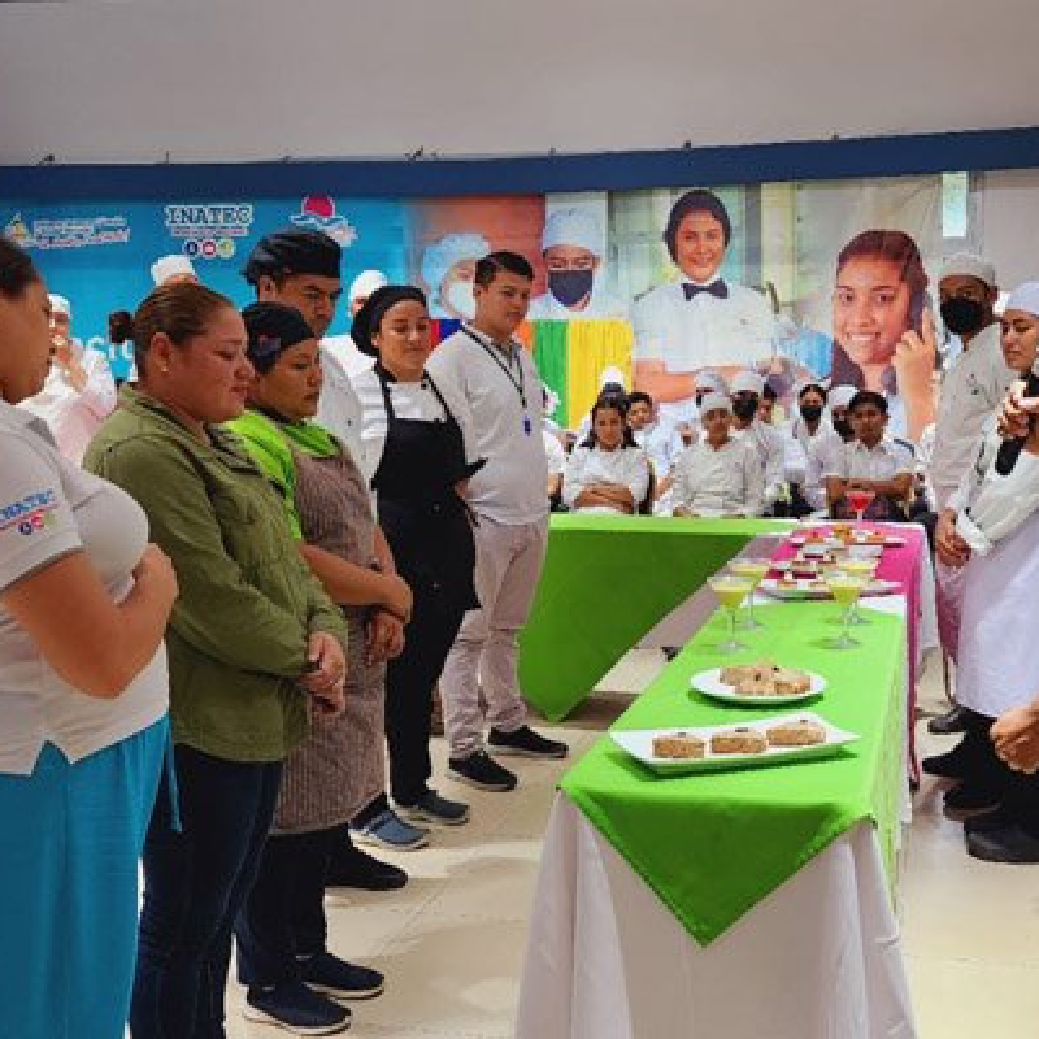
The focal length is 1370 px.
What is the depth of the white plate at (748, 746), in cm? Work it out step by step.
Opposite edges: (623, 754), (849, 732)
True span ≈ 31.6 cm
Apparent span = √((849 − 623)² + (754 − 732)²) = 227 px
Depth = focal length × true span / apparent span = 1370 × 31.6 / 227 = 190.7 cm
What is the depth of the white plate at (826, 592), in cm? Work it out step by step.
Opposite edges: (761, 589), (901, 589)
True span ≈ 32.0 cm
Apparent span = 901 − 761 = 140 px
Depth = focal length × true span / apparent span = 1370 × 32.0 / 140 = 313.1 cm
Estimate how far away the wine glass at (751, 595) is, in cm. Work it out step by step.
Opposite edges: (751, 558), (740, 631)
True span ≈ 15.5 cm
Apparent span = √((751 − 740)² + (631 − 558)²) = 74 px
Depth = focal length × true span / apparent span = 1370 × 15.5 / 74 = 287.0 cm
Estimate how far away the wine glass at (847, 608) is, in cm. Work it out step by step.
Opposite edges: (848, 571), (838, 647)
True span ≈ 15.4 cm
Apparent span = √((848 − 838)² + (647 − 571)²) = 77 px
Depth = focal length × true span / apparent span = 1370 × 15.4 / 77 = 274.0 cm
